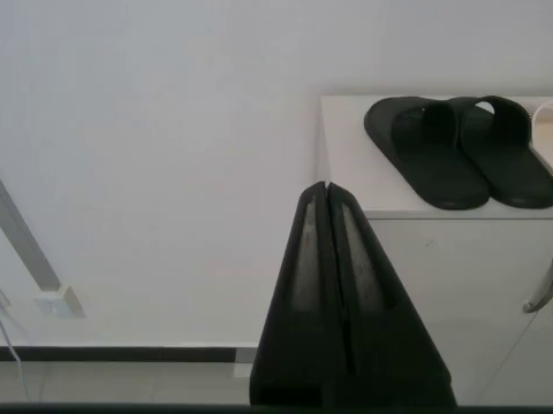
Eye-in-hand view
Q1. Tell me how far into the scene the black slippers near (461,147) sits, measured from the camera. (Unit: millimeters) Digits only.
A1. 331

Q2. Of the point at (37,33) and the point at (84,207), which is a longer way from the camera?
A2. point at (84,207)

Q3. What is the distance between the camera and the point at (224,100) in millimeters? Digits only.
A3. 478

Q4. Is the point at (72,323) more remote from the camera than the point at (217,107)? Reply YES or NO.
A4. YES.

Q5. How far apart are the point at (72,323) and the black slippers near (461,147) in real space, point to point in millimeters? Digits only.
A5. 786

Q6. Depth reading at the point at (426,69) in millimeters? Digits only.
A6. 456

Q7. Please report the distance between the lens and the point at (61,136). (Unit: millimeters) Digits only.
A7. 507

